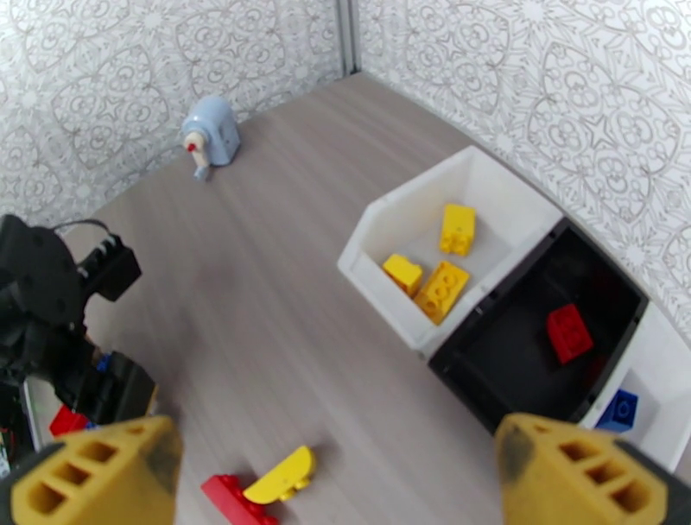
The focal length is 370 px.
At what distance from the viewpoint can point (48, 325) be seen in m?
0.14

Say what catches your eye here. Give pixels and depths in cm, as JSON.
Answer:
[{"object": "lone blue brick", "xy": [619, 410], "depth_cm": 21.2}]

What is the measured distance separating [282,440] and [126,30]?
57.1 centimetres

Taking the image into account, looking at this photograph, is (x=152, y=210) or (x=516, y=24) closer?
(x=516, y=24)

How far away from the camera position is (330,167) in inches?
17.80

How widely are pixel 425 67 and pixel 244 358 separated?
49.8cm

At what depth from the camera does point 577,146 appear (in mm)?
351

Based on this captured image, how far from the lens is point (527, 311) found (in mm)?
315

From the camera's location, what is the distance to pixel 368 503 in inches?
9.42

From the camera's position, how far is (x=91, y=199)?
0.51 meters

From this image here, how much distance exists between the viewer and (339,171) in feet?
1.46

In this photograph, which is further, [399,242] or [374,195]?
[374,195]

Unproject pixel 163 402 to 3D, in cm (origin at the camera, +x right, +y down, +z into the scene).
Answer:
(-17.1, 13.2, 29.6)

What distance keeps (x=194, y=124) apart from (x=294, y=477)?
1.350 feet

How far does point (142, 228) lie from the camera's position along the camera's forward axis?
0.42 meters

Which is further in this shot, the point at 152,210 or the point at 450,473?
the point at 152,210

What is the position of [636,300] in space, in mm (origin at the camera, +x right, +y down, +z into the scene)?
(262, 31, 232)

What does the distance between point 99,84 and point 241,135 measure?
0.852ft
